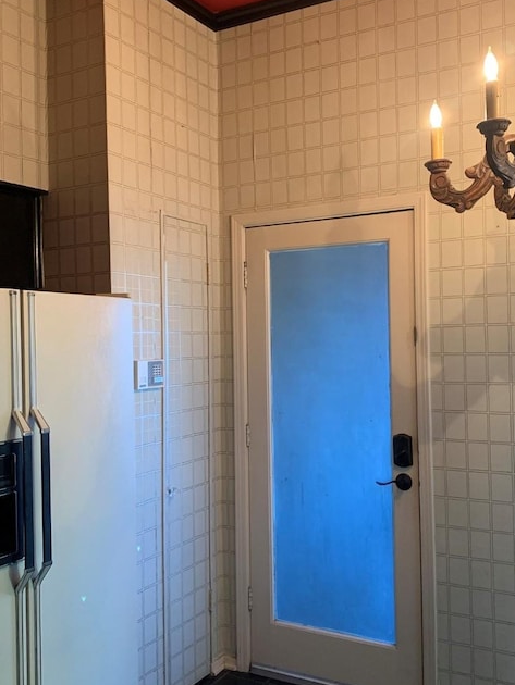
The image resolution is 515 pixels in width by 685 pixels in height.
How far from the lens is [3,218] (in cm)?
270

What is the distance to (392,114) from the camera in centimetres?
278

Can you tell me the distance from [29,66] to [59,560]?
193cm

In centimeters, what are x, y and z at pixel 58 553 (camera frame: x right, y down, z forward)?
(-63, 67, 216)

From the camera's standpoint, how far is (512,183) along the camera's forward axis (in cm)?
143

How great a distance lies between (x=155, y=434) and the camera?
2.84m

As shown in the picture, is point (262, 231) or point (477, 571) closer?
point (477, 571)

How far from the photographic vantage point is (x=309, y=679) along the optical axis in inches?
118

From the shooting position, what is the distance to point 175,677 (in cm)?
290

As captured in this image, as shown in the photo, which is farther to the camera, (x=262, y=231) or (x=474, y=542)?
(x=262, y=231)

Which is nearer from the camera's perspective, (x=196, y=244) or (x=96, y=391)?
(x=96, y=391)

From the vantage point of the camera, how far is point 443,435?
268cm

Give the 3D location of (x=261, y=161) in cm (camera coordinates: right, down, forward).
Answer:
(2, -85, 312)

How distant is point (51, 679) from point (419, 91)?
2538 millimetres

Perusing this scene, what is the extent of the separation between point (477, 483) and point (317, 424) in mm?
741

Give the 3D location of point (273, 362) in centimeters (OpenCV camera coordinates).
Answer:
(8, 9, 312)

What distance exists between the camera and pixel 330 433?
2974 millimetres

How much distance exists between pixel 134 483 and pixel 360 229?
4.60ft

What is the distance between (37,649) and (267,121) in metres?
2.33

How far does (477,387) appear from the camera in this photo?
261 centimetres

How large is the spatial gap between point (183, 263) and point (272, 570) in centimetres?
147
